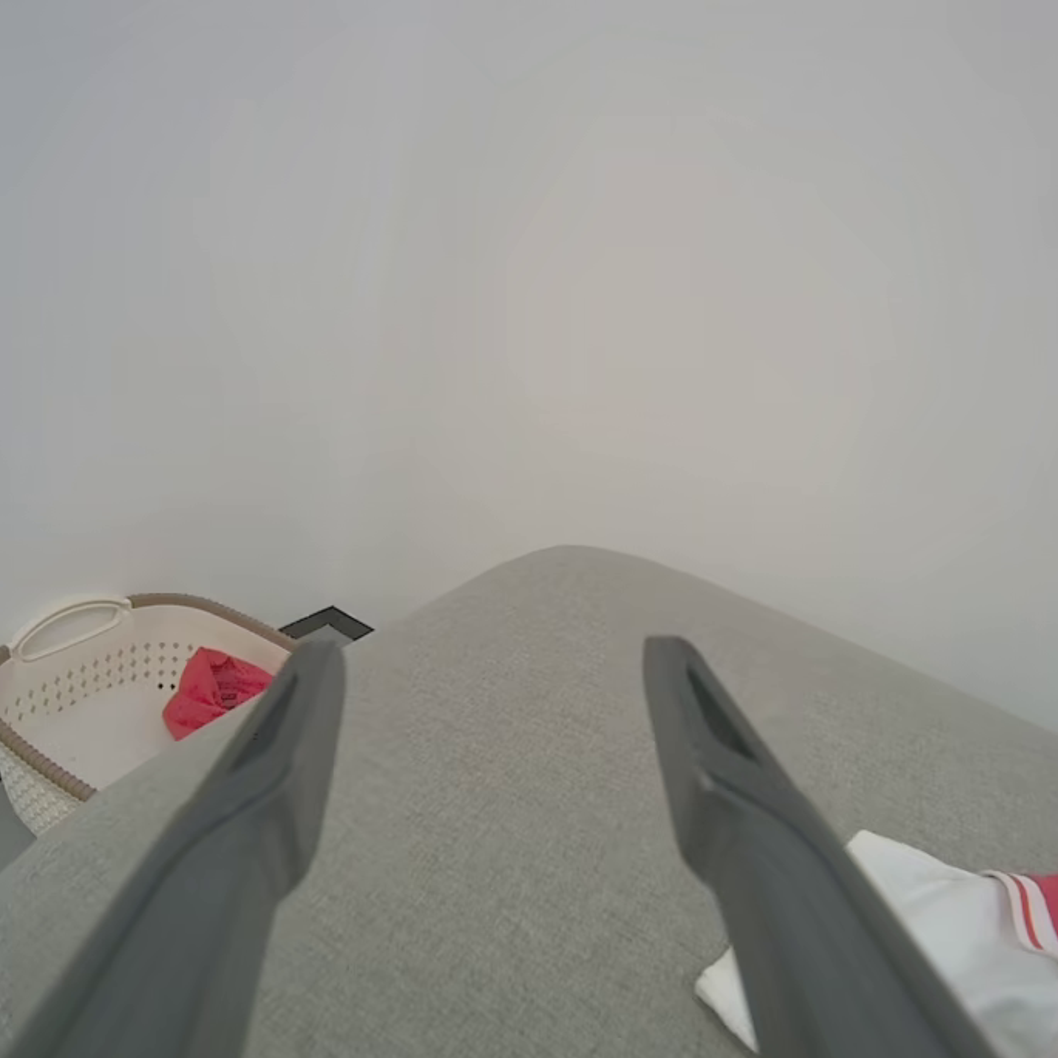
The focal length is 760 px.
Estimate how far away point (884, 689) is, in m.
0.427
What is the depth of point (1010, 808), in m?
0.345
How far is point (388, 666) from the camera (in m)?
0.388
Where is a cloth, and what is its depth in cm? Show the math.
Position in the image: (221, 681)
Endpoints: (162, 710), (246, 661)
Apparent span = sqrt((246 - 162)^2 + (710 - 661)^2) = 97 px
Physical span ≈ 8.3 cm
Distance from the camera = focal length * physical span / apparent span = 760 * 8.3 / 97 = 65.0 cm
